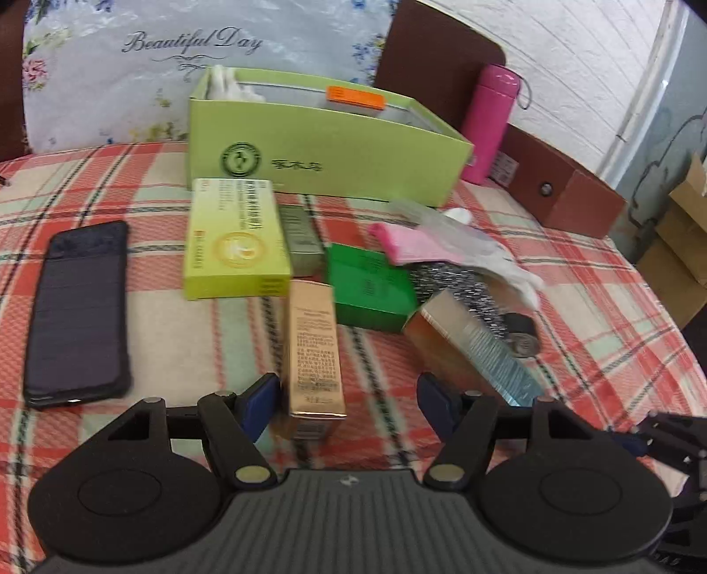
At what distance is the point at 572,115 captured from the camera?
0.51 metres

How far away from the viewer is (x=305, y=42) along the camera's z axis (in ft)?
1.02

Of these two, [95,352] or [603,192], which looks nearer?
[95,352]

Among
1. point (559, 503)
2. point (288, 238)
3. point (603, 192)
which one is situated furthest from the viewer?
point (603, 192)

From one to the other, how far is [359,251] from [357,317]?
55 millimetres

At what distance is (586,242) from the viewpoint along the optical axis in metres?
0.50

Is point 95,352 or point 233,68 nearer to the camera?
point 95,352

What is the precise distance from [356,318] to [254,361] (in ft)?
0.22

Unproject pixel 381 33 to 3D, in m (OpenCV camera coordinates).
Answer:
(0.042, -0.344, 0.322)

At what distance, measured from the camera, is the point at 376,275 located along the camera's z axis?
0.726 feet

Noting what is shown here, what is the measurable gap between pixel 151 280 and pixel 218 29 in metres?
0.31

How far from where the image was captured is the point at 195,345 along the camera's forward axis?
16.9 centimetres

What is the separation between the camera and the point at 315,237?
22.8 cm

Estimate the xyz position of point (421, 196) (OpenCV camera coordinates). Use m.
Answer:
(0.080, -0.113, 0.344)

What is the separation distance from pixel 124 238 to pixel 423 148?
277 millimetres

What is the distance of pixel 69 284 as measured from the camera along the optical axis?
0.16m

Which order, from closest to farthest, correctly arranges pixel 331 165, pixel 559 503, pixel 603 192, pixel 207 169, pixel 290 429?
pixel 559 503 → pixel 290 429 → pixel 207 169 → pixel 331 165 → pixel 603 192

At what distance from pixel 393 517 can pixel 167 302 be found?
18.2 cm

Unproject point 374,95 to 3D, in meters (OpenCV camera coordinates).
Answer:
(0.027, -0.223, 0.311)

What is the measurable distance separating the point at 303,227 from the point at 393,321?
0.307 ft

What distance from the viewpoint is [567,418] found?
77 millimetres

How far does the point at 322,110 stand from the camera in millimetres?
240

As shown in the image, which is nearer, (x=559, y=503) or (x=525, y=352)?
(x=559, y=503)
